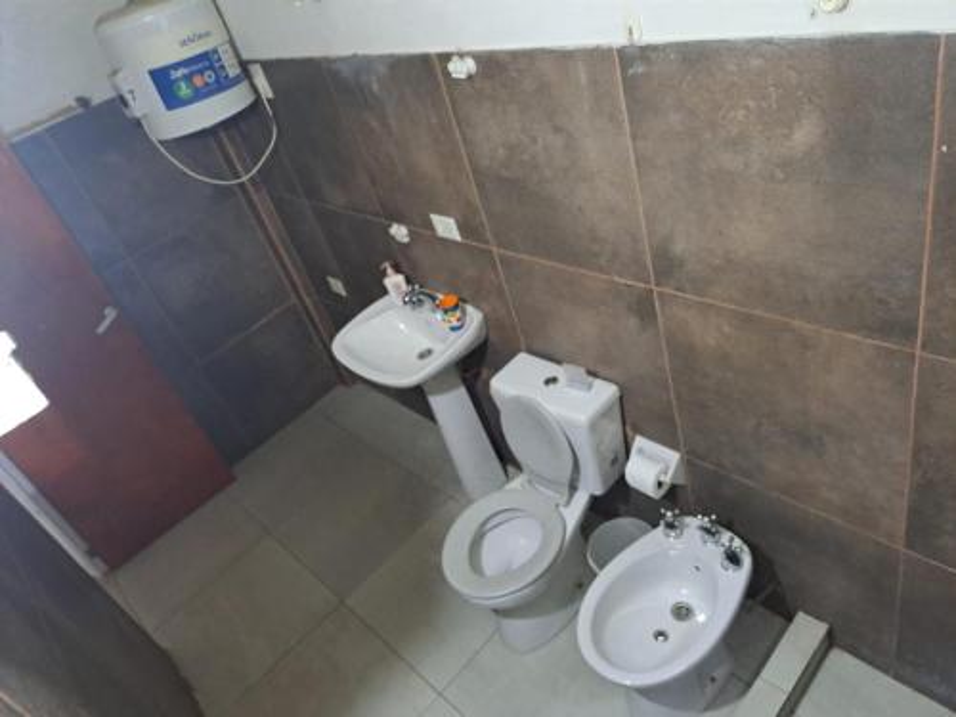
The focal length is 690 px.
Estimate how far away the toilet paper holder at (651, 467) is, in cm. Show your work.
Opposite edges: (627, 457), (684, 482)
True size ≈ 16.7 cm
Apparent size = √((684 - 627)² + (482 - 457)²) = 62 px
Depth = focal length × true size / apparent size = 690 × 16.7 / 62 = 185.9 cm
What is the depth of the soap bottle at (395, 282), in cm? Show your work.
Opposite edges: (385, 260), (404, 302)
True size ≈ 15.5 cm
Apparent size = √((404 - 385)² + (302 - 260)²) = 46 px
Depth = focal length × true size / apparent size = 690 × 15.5 / 46 = 232.5 cm
